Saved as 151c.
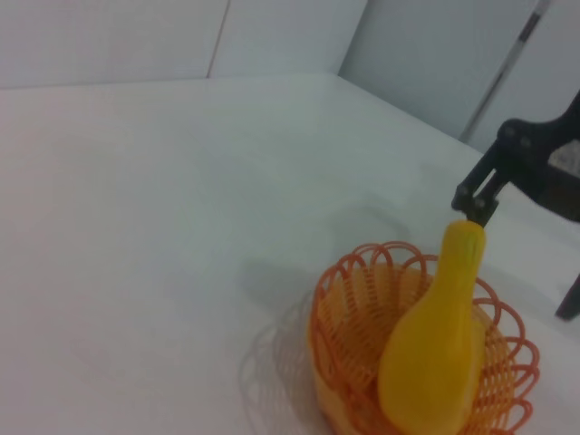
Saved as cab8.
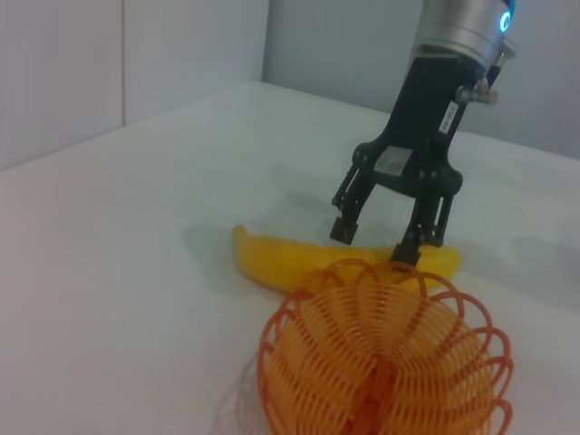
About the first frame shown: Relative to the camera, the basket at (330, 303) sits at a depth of 32 cm.
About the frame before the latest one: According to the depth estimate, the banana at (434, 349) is 21 cm from the camera.
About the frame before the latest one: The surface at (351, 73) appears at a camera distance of 99 cm.
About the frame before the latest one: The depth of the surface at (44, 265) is 31 cm.
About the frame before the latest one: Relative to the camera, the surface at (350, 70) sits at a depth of 99 cm.
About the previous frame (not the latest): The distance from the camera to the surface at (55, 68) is 50 cm.
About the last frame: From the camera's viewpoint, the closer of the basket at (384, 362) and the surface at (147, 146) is the basket at (384, 362).
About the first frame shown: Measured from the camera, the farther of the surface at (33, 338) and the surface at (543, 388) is the surface at (543, 388).
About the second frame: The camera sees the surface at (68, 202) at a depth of 48 cm.
